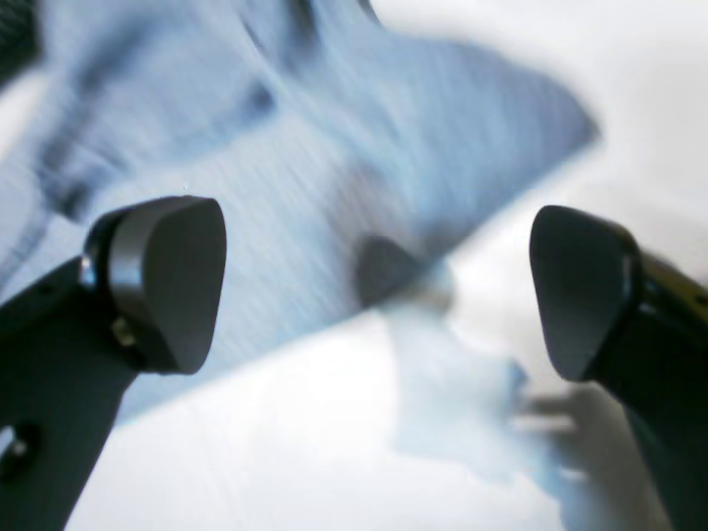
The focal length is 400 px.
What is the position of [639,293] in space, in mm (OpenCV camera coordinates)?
(43, 4, 59)

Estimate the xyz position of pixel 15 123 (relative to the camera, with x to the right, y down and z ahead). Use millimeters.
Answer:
(-307, -129, 378)

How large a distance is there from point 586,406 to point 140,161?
0.298 m

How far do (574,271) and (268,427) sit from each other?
19.4 centimetres

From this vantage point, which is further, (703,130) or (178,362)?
(703,130)

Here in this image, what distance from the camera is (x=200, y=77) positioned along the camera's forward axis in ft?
0.845

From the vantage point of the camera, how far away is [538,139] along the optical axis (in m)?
0.157

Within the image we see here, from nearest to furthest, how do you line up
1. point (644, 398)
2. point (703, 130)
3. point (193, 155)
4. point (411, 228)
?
point (644, 398) < point (703, 130) < point (411, 228) < point (193, 155)

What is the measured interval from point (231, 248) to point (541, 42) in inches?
7.28

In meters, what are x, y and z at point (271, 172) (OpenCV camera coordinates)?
(-0.045, -0.051, 0.225)

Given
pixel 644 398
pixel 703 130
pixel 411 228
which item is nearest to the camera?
pixel 644 398

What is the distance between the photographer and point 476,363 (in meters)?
0.165

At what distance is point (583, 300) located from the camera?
6.9 cm

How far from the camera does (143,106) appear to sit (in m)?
0.285

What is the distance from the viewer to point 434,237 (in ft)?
0.580

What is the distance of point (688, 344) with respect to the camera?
53mm

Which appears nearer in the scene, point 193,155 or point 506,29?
point 506,29

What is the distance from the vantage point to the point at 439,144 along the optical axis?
0.583 feet

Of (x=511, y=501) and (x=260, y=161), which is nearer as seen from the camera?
(x=511, y=501)

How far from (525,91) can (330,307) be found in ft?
0.424

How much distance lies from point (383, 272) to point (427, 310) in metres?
0.028

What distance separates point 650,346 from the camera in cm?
5.9

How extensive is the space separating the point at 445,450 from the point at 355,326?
0.067 m
